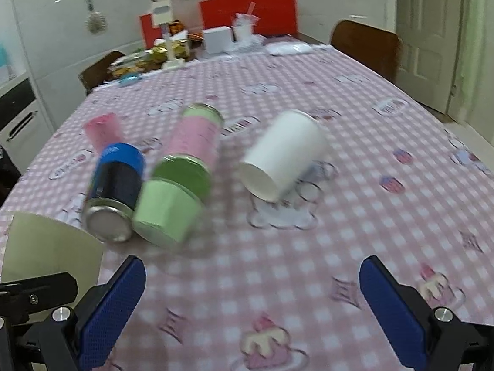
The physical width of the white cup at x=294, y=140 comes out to 5.9cm.
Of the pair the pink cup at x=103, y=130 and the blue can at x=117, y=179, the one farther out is the pink cup.
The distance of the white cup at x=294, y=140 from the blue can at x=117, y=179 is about 19.0cm.
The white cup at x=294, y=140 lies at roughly 27.6cm from the camera.
